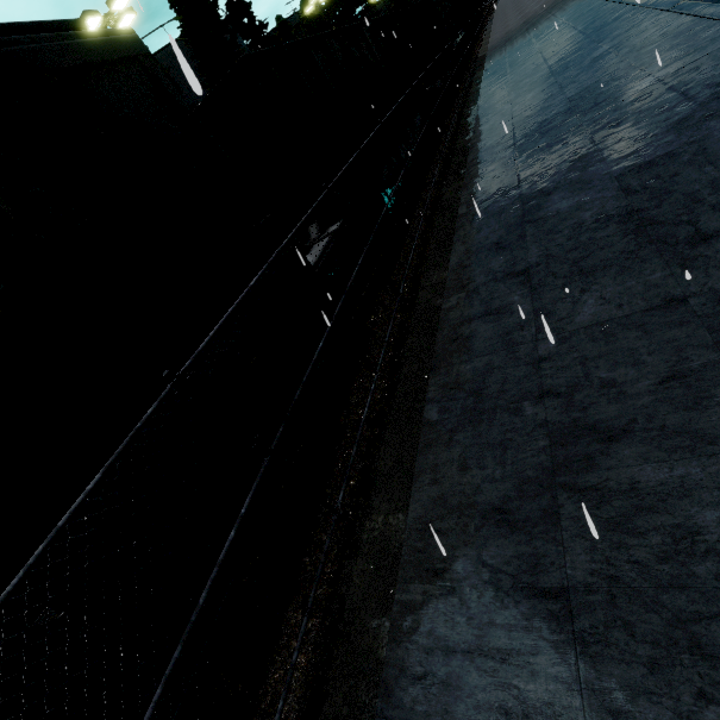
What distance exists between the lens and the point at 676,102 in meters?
5.80

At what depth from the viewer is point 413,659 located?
8.47 ft

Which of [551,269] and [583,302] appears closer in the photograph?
[583,302]

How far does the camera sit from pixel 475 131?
39.2 ft

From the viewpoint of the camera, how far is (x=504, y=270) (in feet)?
17.4

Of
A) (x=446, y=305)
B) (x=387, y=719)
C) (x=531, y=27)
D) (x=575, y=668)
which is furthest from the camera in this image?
(x=531, y=27)

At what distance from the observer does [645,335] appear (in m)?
3.29

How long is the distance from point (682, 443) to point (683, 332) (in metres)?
1.07

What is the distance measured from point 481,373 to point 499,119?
1060 cm

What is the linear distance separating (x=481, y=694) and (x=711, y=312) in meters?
3.28

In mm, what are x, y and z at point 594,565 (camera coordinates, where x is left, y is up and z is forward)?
(-1456, -1272, 2362)

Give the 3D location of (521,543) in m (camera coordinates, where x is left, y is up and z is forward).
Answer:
(-1.15, -1.29, 2.70)

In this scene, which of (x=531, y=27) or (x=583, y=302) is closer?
(x=583, y=302)

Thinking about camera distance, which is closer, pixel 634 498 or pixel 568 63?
pixel 634 498

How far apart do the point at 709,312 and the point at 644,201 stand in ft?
7.26

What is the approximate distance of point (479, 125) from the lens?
40.1ft

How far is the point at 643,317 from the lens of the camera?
3.43 metres

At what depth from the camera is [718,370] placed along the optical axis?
2737 mm

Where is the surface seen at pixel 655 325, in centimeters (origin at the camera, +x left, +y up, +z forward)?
(-257, 30, 330)

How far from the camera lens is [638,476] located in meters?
2.56

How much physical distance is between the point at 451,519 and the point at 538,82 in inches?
546

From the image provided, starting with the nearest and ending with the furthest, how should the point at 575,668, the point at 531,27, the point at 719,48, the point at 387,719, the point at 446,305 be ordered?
1. the point at 575,668
2. the point at 387,719
3. the point at 446,305
4. the point at 719,48
5. the point at 531,27

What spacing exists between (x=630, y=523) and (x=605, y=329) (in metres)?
1.87
